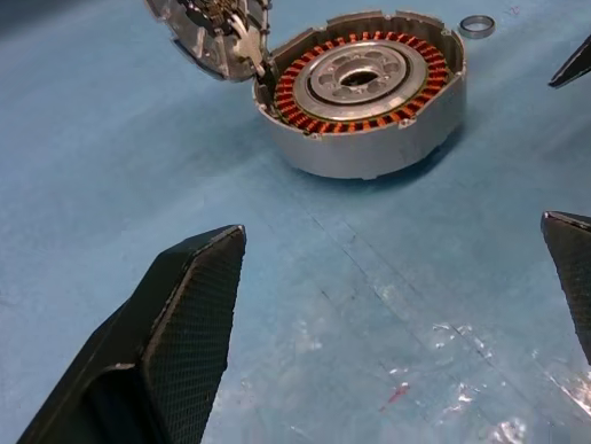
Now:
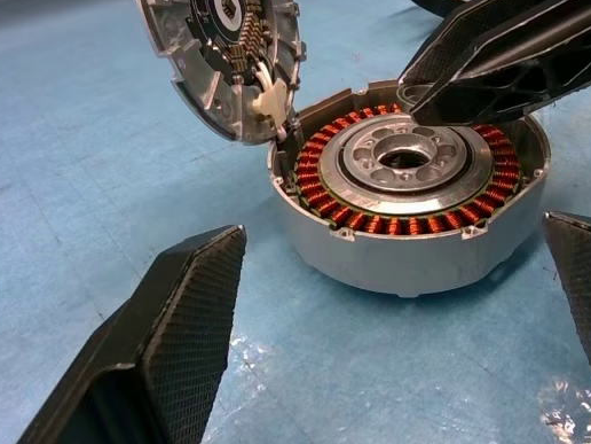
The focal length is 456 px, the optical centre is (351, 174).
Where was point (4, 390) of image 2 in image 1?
[259, 351]
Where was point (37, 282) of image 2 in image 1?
[257, 251]
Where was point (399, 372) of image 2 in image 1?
out of view
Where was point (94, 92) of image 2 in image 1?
hidden
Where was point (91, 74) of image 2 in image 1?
hidden
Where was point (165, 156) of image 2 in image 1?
hidden
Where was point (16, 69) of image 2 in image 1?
hidden
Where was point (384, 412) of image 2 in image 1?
out of view
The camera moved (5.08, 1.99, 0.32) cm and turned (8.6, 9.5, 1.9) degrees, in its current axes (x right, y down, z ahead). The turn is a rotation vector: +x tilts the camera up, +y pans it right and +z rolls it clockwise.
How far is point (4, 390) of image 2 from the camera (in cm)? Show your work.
In image 1: (259, 351)
Lens distortion: too large to triangulate
Estimated depth ≈ 13.5 cm
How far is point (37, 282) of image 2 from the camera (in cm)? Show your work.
In image 1: (257, 251)
Lens distortion: too large to triangulate
Estimated depth ≈ 16.8 cm
